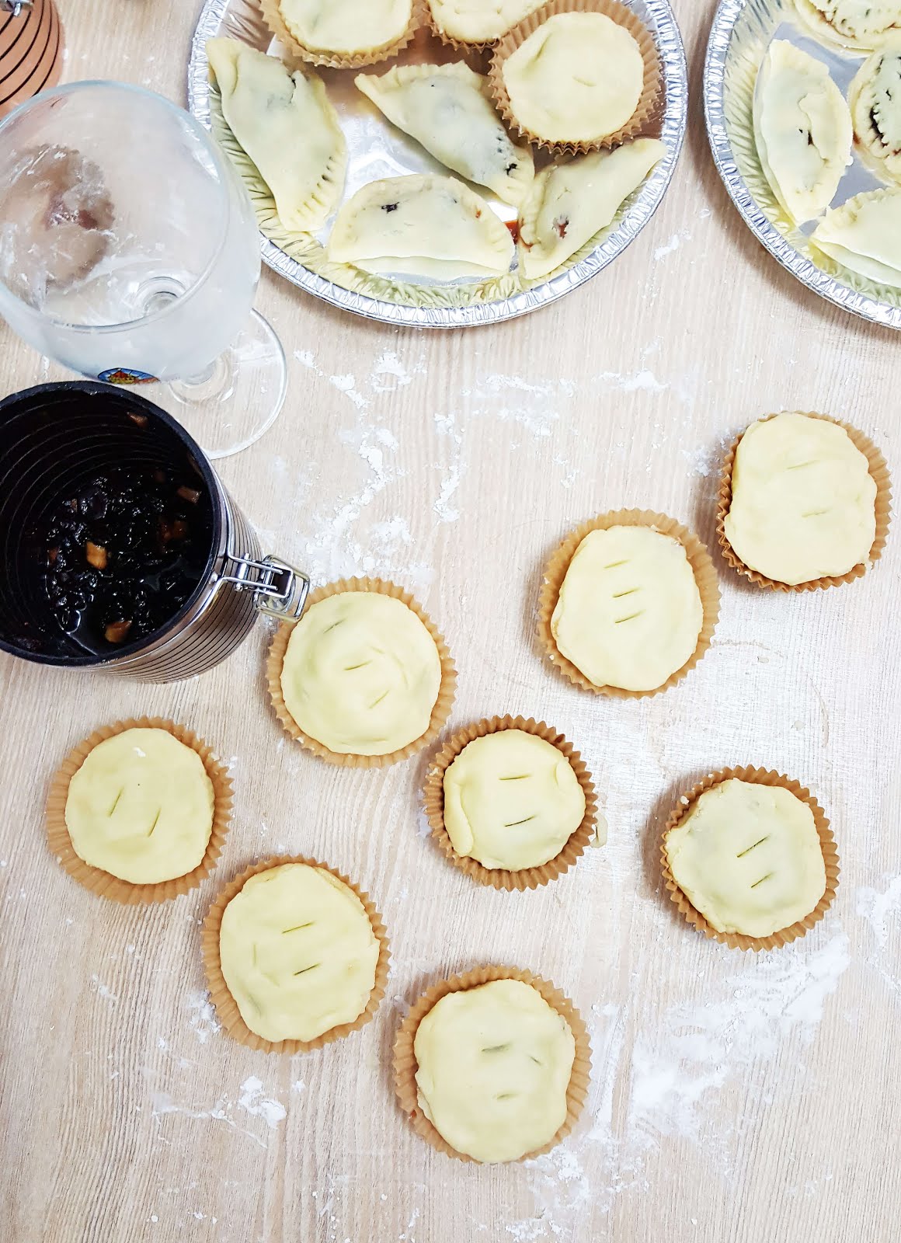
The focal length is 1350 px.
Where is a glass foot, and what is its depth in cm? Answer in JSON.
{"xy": [231, 393], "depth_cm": 55.8}
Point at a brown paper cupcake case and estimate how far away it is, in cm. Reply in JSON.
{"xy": [474, 982], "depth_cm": 53.8}
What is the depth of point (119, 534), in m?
0.502
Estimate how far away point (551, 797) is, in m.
0.536
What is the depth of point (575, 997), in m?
0.544
